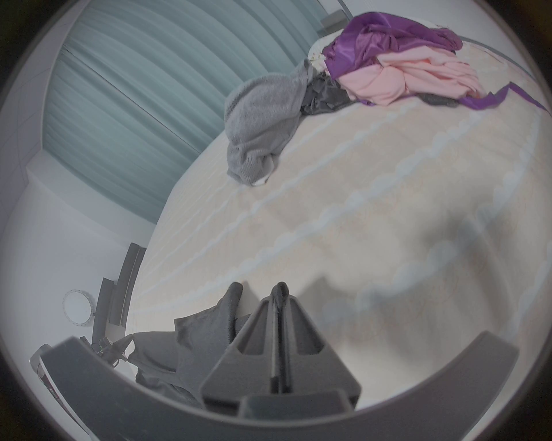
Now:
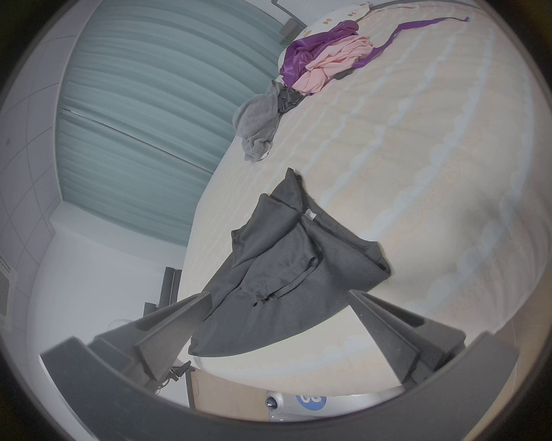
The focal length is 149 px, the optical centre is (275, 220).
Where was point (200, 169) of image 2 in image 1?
[187, 145]
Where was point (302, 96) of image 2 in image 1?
[349, 99]
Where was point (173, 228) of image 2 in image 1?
[146, 202]
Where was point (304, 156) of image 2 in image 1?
[347, 261]
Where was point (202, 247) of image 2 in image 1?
[159, 260]
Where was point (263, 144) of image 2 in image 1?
[261, 162]
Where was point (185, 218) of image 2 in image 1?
[161, 195]
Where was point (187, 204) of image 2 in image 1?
[165, 181]
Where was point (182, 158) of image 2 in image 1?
[170, 129]
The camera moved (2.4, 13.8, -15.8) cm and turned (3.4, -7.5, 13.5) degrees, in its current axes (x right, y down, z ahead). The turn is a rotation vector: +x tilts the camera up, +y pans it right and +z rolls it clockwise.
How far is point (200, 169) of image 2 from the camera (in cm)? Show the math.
Match in image 1: (187, 145)
Lens distortion: too large to triangulate
Depth by eye ≈ 159.2 cm
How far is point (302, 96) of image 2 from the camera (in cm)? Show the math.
Match in image 1: (349, 99)
Lens distortion: too large to triangulate
Depth by eye ≈ 35.3 cm
